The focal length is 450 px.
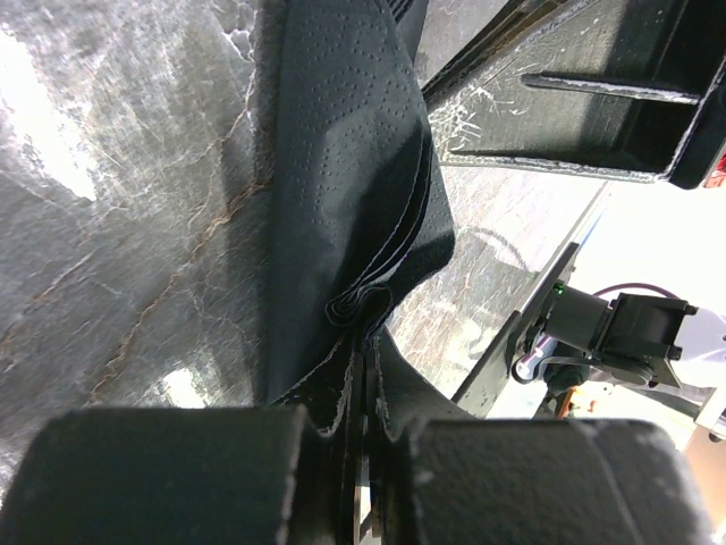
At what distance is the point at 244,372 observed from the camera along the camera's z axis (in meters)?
0.14

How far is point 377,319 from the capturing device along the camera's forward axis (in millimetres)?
133

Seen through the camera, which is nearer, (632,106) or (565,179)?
(632,106)

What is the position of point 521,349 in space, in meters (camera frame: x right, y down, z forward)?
(0.165, 0.081, 0.482)

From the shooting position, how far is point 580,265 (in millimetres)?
692

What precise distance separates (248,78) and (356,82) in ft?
0.08

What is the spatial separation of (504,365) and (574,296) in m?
0.11

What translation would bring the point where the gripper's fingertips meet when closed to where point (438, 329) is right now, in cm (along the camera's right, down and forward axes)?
(4.3, 1.5, 11.9)

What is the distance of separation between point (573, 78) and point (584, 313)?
41.1 centimetres

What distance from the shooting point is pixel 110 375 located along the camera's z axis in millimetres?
99

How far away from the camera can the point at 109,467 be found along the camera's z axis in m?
0.03

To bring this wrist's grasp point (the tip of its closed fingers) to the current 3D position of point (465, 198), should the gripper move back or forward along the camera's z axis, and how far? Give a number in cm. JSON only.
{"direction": "forward", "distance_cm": 7.9}

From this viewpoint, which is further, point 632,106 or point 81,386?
point 632,106

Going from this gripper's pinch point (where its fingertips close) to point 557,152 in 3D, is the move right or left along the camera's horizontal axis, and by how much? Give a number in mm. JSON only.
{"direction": "right", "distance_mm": 59}

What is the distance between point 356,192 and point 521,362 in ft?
1.31

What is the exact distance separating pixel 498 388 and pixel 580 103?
400 millimetres

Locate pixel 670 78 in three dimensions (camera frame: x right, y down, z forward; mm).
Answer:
(86, -55, 125)

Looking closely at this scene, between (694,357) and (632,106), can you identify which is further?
(694,357)

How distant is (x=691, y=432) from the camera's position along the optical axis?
1020 millimetres

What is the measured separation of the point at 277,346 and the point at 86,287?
5.9cm

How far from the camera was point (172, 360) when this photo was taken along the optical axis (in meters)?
0.11

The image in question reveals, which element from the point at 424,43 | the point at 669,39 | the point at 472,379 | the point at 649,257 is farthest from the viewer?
the point at 649,257

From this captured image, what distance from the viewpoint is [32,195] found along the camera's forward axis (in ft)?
0.24

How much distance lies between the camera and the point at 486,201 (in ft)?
0.83

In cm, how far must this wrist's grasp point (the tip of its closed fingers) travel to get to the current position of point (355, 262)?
3.2

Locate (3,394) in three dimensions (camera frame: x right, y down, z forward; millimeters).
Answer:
(-68, 22, 82)

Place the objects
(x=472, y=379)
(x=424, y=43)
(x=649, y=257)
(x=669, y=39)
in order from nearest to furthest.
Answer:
1. (x=669, y=39)
2. (x=424, y=43)
3. (x=472, y=379)
4. (x=649, y=257)
